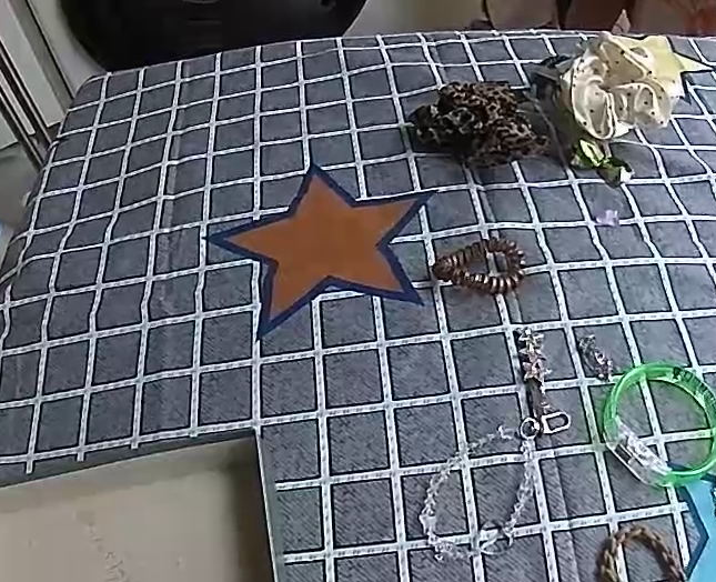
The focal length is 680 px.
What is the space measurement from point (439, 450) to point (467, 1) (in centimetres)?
102.6

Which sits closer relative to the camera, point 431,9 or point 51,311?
point 51,311

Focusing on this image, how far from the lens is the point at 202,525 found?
1.183 ft

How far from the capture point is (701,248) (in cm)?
45.6

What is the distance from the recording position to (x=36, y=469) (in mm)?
402

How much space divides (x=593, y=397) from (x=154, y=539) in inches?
10.69

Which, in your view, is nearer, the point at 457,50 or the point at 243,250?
the point at 243,250

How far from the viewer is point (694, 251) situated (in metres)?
0.45

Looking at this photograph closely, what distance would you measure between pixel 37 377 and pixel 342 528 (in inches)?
9.75

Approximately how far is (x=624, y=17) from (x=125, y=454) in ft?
2.81

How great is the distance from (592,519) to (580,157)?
0.920 ft

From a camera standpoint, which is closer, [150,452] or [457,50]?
[150,452]

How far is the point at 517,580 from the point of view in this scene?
1.079 feet

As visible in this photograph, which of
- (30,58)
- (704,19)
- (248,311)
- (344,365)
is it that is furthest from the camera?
(30,58)

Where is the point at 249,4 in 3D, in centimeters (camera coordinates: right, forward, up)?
(-16.9, 103.6, 47.1)

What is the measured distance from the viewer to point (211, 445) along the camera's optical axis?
366mm

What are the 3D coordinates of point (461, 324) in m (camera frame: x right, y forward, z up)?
(0.065, 0.432, -0.021)

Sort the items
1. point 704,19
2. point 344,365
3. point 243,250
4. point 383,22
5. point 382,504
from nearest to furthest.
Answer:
point 382,504, point 344,365, point 243,250, point 704,19, point 383,22

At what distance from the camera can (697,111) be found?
0.56m

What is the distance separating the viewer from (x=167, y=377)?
0.43 m

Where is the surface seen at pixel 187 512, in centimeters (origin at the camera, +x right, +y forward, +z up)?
(-9.8, 36.7, -12.3)

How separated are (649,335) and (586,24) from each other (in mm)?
669

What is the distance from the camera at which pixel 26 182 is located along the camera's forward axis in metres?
1.10
